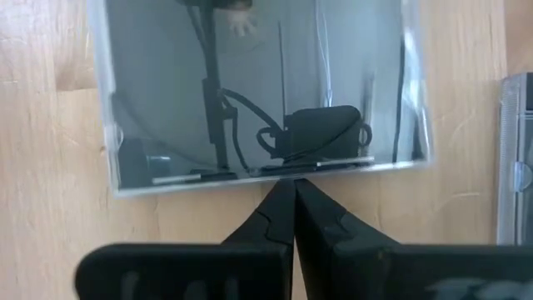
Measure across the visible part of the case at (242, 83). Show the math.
Actual span ~ 13.5 cm
Endpoints: (101, 98), (421, 66)
Span in pixels = sqrt((421 - 101)**2 + (98 - 66)**2) = 322 px
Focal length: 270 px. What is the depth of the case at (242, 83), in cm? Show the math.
Depth = focal length * actual span / span in pixels = 270 * 13.5 / 322 = 11.3 cm
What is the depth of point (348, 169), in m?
0.103
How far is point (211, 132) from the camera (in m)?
0.108
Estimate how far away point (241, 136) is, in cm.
10.6
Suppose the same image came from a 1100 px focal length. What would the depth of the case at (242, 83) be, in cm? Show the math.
Depth = focal length * actual span / span in pixels = 1100 * 13.5 / 322 = 46.1 cm
